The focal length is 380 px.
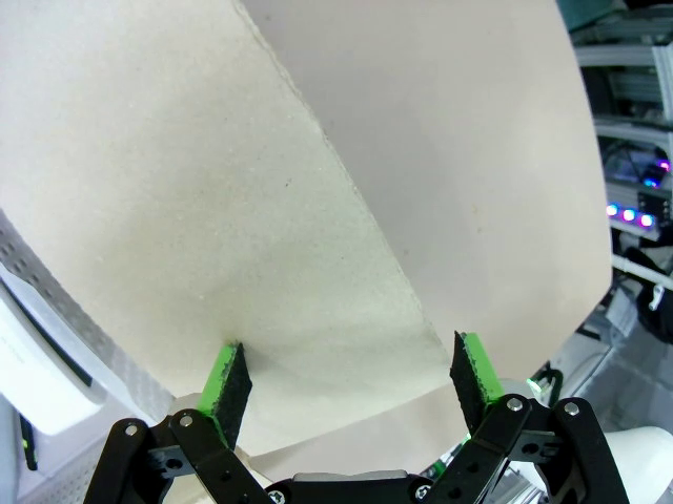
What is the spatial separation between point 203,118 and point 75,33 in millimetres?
51

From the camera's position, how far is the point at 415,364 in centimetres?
15.5

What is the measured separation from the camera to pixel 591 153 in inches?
14.57

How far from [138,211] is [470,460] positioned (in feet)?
0.381

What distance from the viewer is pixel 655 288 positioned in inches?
45.79

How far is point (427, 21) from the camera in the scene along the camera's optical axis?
0.831 ft

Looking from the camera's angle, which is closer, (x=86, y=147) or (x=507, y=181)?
(x=86, y=147)

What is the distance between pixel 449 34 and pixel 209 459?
0.318 metres

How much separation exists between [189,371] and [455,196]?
252mm

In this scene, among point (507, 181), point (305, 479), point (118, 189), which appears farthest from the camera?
point (507, 181)

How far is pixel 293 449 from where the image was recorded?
1.089 feet

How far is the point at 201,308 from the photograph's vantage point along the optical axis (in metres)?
0.128

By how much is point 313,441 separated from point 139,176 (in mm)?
309

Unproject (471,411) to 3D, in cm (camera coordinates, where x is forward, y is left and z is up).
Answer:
(11.4, -4.4, -5.0)

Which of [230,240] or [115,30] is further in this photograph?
[230,240]

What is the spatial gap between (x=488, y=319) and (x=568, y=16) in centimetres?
143.0

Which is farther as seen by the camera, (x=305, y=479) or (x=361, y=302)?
(x=361, y=302)

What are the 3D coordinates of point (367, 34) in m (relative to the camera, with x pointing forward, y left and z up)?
(0.241, -0.022, 0.161)

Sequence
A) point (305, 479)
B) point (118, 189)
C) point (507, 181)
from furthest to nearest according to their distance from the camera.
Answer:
point (507, 181), point (118, 189), point (305, 479)

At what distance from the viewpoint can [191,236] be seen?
11.6cm

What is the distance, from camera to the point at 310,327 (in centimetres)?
13.8

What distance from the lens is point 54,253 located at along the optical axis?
0.356ft

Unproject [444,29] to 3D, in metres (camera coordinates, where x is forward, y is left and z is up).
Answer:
(0.260, -0.086, 0.184)
